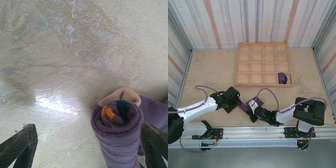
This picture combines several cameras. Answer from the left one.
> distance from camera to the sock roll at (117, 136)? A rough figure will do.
The sock roll at (117, 136) sits about 0.11m away.
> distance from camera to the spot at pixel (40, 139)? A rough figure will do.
The spot at pixel (40, 139) sits about 0.13m away.
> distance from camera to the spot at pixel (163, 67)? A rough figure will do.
The spot at pixel (163, 67) sits about 0.16m away.
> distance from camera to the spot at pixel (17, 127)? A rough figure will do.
The spot at pixel (17, 127) sits about 0.12m away.
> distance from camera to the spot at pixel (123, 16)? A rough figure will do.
The spot at pixel (123, 16) sits about 0.12m away.
